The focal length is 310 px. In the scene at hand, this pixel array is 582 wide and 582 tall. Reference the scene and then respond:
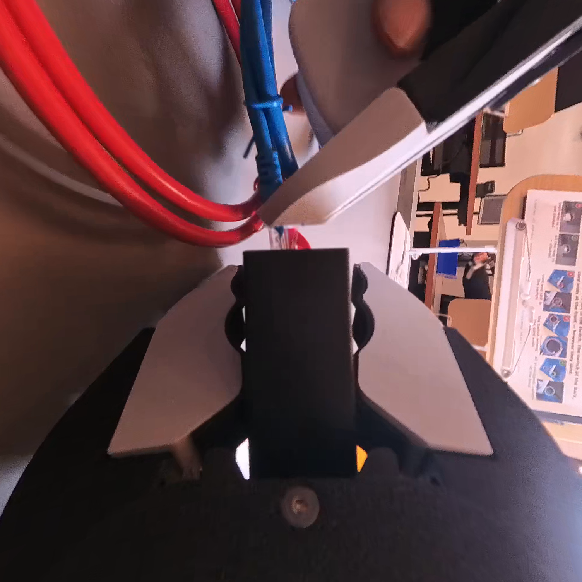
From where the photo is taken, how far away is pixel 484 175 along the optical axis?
4111mm

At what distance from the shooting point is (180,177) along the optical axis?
0.121 meters

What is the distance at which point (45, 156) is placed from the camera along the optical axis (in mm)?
83

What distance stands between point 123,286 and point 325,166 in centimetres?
7.5

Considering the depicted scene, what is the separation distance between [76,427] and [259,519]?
0.146 ft

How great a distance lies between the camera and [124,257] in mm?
104

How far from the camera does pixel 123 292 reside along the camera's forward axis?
4.14 inches

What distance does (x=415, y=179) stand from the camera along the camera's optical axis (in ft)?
1.980

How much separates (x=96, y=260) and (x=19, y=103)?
1.63 inches

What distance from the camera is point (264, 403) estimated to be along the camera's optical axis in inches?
2.65

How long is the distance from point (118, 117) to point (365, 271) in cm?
9.6

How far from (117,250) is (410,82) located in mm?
97

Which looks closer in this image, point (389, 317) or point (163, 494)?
point (163, 494)

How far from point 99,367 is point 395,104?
4.50 inches

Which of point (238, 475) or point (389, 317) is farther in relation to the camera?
point (389, 317)

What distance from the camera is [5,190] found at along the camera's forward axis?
77 mm

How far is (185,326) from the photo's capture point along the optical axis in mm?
94

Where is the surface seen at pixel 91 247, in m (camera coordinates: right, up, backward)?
(-0.059, 0.013, -0.095)

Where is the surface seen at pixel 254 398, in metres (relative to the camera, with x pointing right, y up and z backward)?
(-0.008, -0.023, -0.068)

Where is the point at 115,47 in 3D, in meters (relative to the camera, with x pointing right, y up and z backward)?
(-0.053, 0.074, -0.095)
